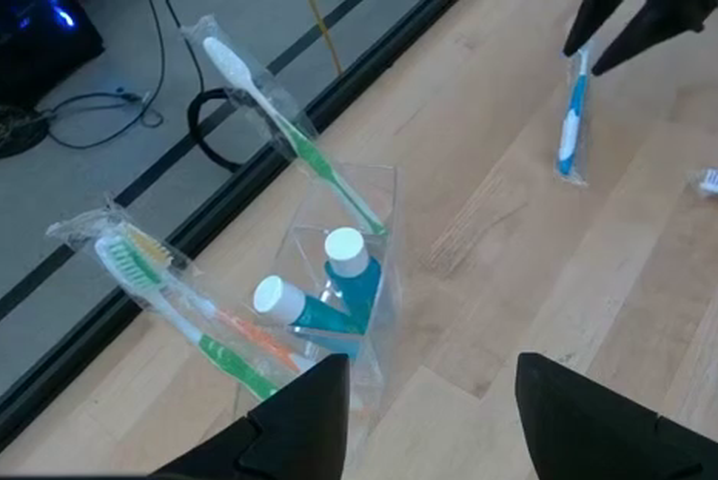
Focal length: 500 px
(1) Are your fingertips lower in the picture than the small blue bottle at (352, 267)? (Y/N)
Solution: Y.
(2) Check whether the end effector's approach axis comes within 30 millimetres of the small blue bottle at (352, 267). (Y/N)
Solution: N.
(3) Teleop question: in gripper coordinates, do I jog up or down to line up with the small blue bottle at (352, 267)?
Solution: Down.
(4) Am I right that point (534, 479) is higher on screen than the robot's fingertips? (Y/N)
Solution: N.
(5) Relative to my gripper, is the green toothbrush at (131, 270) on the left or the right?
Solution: Left.
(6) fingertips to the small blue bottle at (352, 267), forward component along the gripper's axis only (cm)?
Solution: 17.2 centimetres.
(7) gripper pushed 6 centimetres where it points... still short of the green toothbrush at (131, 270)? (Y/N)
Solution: Y.
